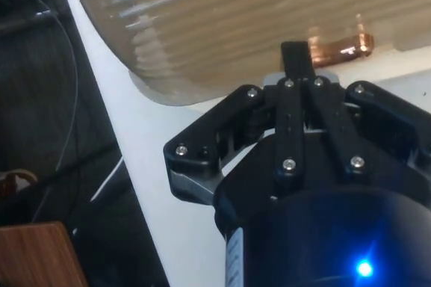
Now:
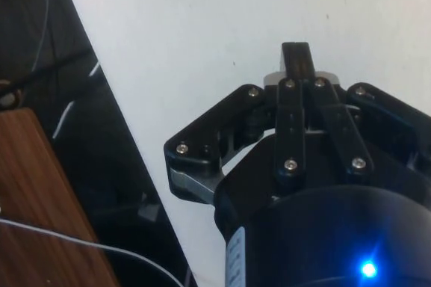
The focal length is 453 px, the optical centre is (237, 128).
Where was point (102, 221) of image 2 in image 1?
out of view
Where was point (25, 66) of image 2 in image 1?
[45, 157]
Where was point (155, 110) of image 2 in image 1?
[184, 235]
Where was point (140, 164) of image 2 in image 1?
[150, 256]
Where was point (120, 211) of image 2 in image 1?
out of view
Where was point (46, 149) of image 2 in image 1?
[73, 262]
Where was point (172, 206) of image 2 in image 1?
out of view
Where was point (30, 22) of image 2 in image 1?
[54, 117]
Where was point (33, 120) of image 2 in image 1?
[64, 234]
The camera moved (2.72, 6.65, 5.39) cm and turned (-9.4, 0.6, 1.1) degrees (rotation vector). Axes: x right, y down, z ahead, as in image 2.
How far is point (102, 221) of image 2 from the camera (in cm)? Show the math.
Match in image 1: out of view, so can't triangulate
Depth by eye ≈ 195.1 cm
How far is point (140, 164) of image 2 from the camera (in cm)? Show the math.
Match in image 1: (150, 256)
Lens distortion: small
Corrected for the turn = (150, 256) rotated by (9.4, -0.6, -1.1) degrees = (150, 180)
Parallax in y = 180 - 164 = 16 px
Pixels from centre = 180 - 128 = 52 px
Depth = (focal length · move down - pixels from centre · move ahead) / parallax = (453 · 6.65 - 52 · 5.39) / 16 = (3012.45 - 280.28) / 16 = 2732.17 / 16 = 170.8 cm
